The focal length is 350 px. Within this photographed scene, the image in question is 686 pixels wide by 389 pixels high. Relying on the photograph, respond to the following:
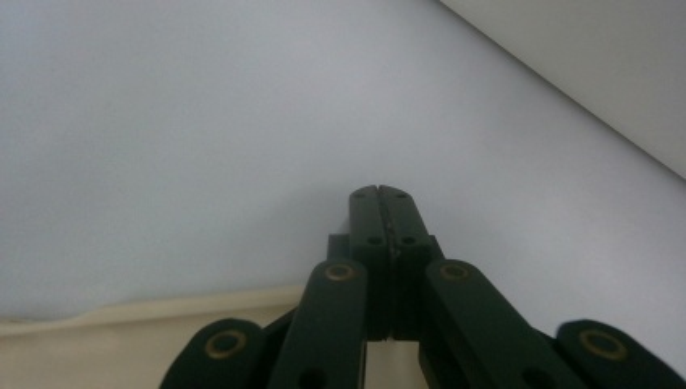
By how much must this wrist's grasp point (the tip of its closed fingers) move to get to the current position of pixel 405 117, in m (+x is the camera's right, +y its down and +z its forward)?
(0.011, -0.033, 0.004)

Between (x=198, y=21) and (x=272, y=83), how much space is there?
0.033 m

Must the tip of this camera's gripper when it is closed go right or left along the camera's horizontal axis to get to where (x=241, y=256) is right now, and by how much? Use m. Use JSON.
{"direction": "left", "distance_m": 0.035}

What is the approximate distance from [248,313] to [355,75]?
3.53 inches

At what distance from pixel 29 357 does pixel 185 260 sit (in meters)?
0.035

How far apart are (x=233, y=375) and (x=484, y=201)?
0.294 feet

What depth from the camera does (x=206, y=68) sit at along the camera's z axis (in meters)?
0.116

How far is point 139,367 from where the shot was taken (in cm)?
7.7

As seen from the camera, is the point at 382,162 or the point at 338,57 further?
the point at 338,57

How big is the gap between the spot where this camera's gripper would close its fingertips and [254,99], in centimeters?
5.6

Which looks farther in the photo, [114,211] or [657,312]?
[657,312]

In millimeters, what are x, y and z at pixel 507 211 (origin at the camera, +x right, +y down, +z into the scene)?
(53, 5, 113)

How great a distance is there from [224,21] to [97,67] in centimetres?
4.3

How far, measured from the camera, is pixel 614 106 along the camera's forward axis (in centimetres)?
13.2

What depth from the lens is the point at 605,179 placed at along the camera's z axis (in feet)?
0.464

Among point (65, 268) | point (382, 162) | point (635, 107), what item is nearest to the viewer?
point (65, 268)

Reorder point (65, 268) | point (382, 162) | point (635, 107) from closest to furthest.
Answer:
1. point (65, 268)
2. point (382, 162)
3. point (635, 107)

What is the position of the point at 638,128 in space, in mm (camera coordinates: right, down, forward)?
(113, -25, 133)

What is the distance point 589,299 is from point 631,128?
7.2cm

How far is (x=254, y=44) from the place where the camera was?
0.123 meters

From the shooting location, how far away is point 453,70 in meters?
0.140

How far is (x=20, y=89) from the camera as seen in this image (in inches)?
3.55

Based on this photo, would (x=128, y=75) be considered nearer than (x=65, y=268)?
No

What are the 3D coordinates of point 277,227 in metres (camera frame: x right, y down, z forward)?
(-0.018, 0.009, 0.095)

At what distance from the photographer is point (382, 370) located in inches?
3.41

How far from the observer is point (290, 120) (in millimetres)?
120

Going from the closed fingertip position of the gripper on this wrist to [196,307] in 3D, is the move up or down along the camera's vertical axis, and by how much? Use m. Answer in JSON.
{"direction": "down", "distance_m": 0.019}
